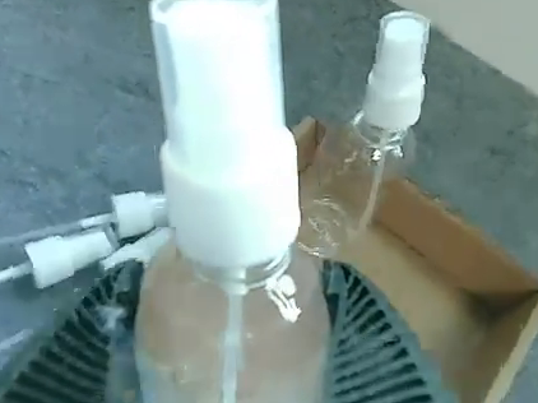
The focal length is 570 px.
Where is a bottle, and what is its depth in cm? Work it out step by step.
Location: (362, 153)
Edges: (345, 124), (412, 158)
Apparent size = √((412 - 345)² + (158 - 124)²) = 75 px
True size ≈ 3.4 cm
Distance = focal length · true size / apparent size = 570 · 3.4 / 75 = 25.8 cm
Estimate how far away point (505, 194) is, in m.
0.359
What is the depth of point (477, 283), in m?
0.304
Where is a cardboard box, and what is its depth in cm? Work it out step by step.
Location: (476, 309)
Edges: (360, 236), (520, 365)
Apparent size = √((520 - 360)² + (365 - 236)²) = 206 px
True size ≈ 10.1 cm
Distance = focal length · true size / apparent size = 570 · 10.1 / 206 = 27.9 cm
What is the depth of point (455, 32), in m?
0.426
